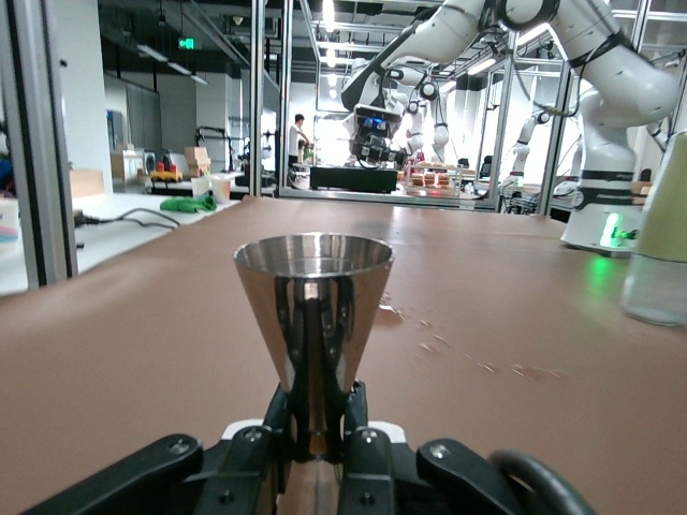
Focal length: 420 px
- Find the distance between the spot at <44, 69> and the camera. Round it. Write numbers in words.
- Eighteen inches
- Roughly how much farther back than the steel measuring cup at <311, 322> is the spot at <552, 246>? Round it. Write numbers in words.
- Thirty-seven inches
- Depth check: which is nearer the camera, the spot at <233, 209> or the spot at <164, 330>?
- The spot at <164, 330>
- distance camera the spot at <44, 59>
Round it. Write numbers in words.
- Eighteen inches
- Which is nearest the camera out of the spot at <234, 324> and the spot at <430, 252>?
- The spot at <234, 324>
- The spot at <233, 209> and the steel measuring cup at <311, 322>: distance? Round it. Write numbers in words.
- Fifty-one inches
